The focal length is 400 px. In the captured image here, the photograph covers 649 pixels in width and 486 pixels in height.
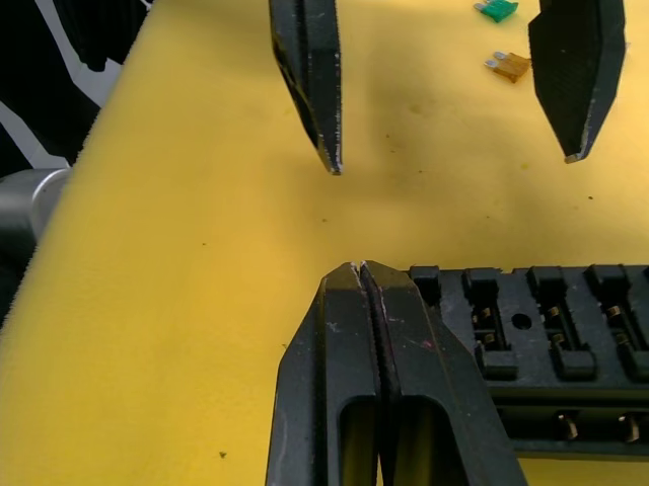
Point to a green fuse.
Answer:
(496, 11)

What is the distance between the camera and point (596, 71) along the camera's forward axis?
4.06 inches

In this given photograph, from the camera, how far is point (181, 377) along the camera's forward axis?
4.06 inches

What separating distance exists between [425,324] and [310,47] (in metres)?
0.07

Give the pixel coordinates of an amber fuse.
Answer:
(508, 67)

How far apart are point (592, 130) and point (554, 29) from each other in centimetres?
3.5

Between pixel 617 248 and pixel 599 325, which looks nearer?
pixel 599 325

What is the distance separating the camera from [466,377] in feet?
0.20

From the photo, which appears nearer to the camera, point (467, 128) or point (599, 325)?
point (599, 325)

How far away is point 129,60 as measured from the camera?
171mm

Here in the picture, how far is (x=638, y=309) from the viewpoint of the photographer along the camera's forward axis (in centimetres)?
9.2

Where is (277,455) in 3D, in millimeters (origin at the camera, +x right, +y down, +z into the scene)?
(-6, 30, 54)

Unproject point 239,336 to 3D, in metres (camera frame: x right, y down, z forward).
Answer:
(-0.023, 0.027, 0.109)

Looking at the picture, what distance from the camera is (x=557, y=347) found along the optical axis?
90mm

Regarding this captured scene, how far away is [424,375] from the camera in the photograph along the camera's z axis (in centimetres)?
6.0

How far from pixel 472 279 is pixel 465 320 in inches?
0.43

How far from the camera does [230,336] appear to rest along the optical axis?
4.29 inches

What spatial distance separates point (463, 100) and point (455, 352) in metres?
0.13
